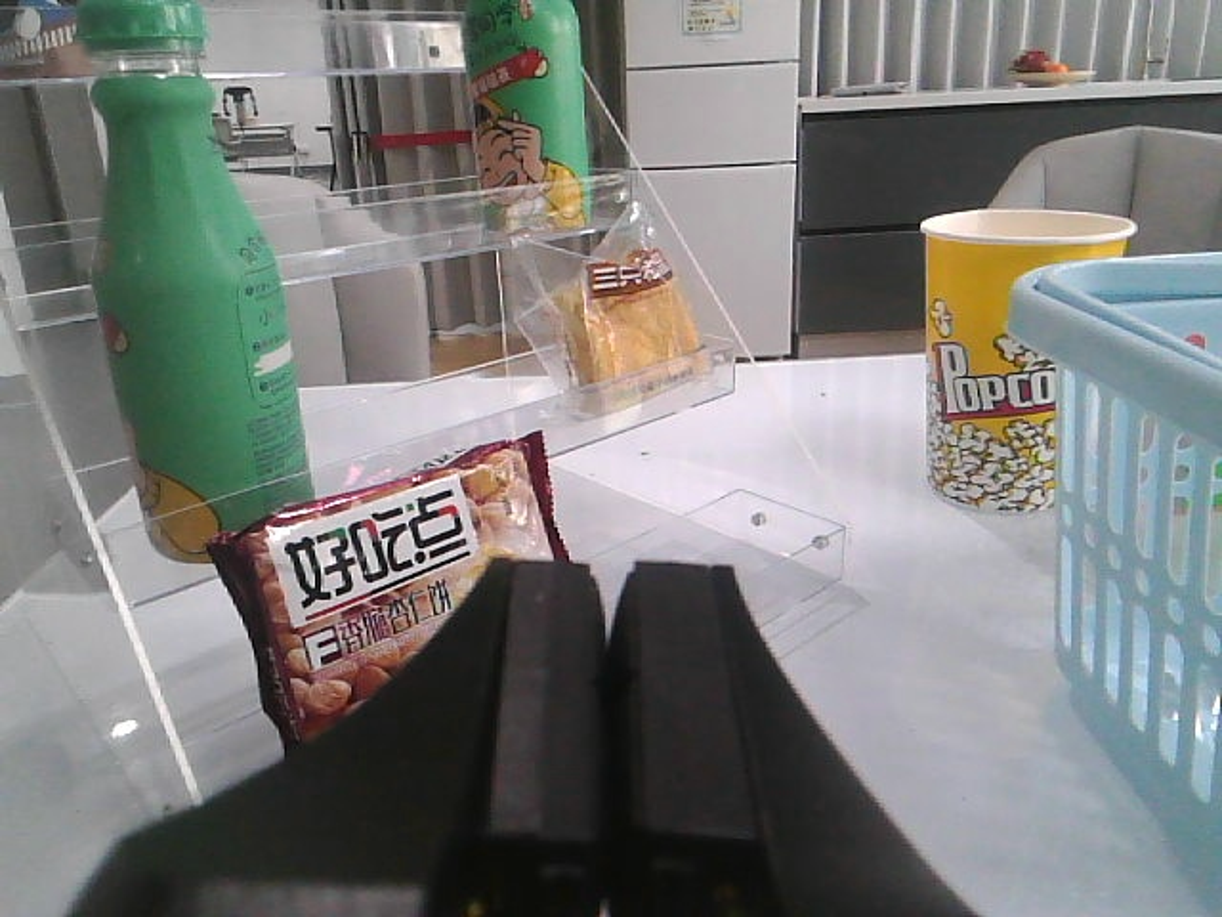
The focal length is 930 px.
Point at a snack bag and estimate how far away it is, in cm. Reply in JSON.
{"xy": [346, 581], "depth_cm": 34.8}
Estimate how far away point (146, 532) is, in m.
0.36
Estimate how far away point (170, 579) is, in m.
0.37
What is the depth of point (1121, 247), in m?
0.54
